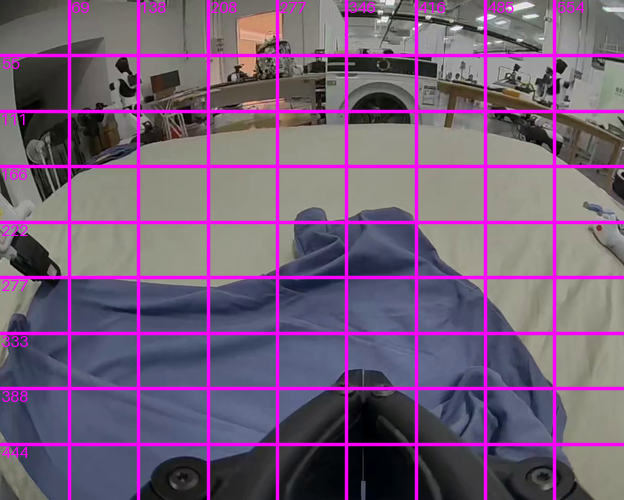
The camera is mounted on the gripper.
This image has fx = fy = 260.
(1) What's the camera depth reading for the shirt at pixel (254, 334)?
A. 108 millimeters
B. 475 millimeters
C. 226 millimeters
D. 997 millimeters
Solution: C
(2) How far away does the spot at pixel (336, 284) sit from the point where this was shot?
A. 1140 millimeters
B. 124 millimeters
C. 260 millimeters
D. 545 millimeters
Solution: C
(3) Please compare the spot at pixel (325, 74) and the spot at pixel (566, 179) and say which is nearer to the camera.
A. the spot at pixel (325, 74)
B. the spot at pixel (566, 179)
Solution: B
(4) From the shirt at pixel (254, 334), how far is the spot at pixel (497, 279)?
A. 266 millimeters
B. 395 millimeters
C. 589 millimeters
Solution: A
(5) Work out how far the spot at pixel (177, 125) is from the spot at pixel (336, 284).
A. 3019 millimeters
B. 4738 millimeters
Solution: B
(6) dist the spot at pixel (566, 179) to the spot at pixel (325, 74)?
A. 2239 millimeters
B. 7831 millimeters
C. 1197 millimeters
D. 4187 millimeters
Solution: C
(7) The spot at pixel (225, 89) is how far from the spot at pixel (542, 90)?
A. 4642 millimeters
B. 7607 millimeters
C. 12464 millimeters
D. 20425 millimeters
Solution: A
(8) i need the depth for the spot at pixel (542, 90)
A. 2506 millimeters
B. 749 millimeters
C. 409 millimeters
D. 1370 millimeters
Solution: A
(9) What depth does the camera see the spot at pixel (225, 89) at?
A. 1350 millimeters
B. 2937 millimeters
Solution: A
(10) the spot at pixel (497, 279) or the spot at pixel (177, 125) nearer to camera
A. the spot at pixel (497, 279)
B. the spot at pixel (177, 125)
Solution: A
